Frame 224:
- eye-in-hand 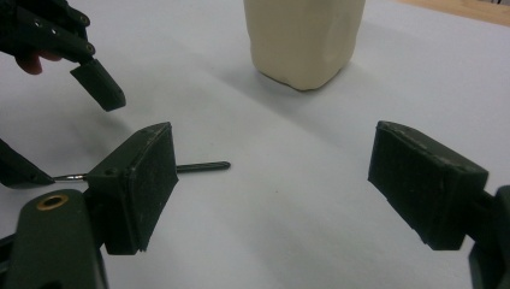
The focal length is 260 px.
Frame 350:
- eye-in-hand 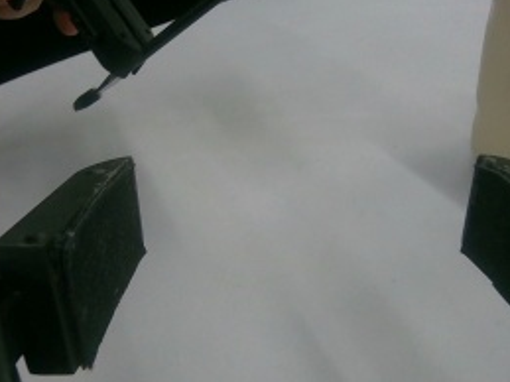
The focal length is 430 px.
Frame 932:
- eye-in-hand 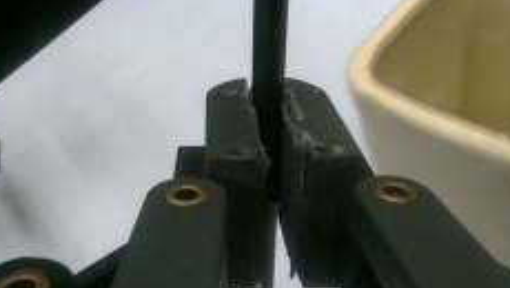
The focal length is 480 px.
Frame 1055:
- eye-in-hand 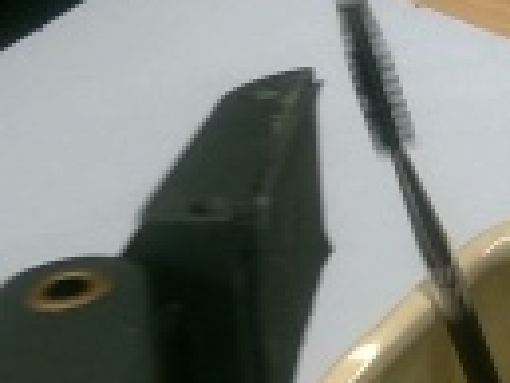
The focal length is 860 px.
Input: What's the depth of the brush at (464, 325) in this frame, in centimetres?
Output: 15.5 cm
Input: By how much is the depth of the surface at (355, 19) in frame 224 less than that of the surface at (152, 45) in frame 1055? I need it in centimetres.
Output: 25.7 cm
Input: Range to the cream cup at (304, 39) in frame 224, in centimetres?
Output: 19.8 cm
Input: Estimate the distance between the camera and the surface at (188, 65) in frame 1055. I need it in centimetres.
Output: 44.7 cm
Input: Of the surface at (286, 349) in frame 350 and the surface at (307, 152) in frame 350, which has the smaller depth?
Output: The surface at (286, 349) in frame 350
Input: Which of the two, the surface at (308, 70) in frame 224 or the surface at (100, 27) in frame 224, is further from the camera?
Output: The surface at (100, 27) in frame 224
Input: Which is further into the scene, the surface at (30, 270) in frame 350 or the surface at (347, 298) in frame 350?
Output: The surface at (347, 298) in frame 350
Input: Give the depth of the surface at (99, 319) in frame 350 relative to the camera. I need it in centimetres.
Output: 7.9 cm
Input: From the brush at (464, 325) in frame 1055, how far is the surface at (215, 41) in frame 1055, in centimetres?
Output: 32.2 cm
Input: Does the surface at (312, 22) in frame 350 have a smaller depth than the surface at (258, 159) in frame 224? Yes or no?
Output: No
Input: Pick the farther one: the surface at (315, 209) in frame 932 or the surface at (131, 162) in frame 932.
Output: The surface at (131, 162) in frame 932
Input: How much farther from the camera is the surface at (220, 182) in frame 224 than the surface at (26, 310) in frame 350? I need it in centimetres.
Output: 12.0 cm
